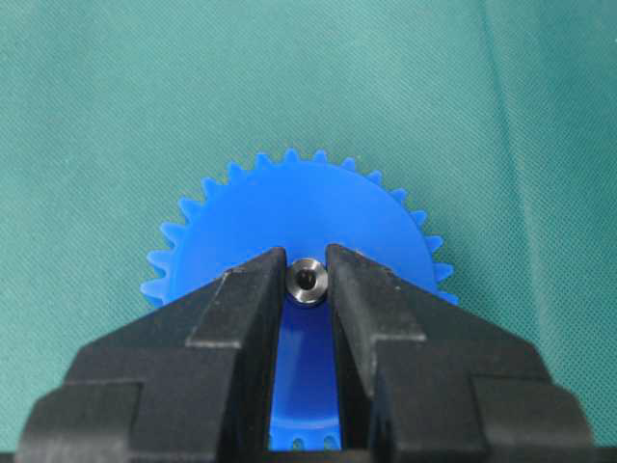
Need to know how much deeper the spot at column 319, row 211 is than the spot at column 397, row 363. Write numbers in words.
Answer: eight centimetres
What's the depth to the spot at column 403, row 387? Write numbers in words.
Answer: eight centimetres
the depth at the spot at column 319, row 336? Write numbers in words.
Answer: sixteen centimetres
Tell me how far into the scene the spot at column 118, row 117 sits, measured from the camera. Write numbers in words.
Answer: twenty-two centimetres
